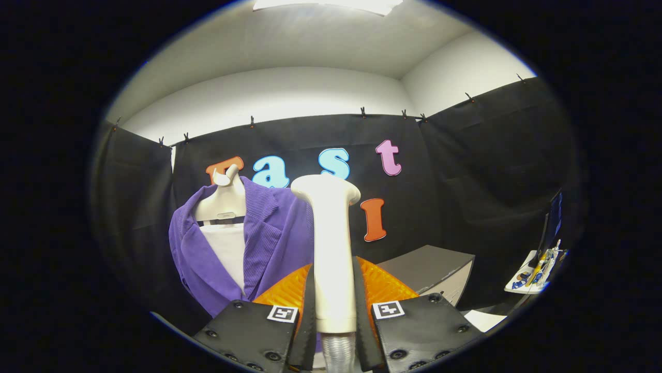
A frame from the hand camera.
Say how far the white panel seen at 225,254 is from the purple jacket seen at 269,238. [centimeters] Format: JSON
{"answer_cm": 12.3}
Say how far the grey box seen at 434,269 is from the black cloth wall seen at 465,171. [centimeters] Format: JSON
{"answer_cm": 94.7}
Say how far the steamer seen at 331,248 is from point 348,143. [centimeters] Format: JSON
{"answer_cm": 108.1}
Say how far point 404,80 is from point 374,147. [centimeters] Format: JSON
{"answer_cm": 157.3}
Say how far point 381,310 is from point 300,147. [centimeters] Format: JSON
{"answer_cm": 106.9}
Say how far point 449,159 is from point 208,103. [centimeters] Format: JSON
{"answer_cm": 218.5}
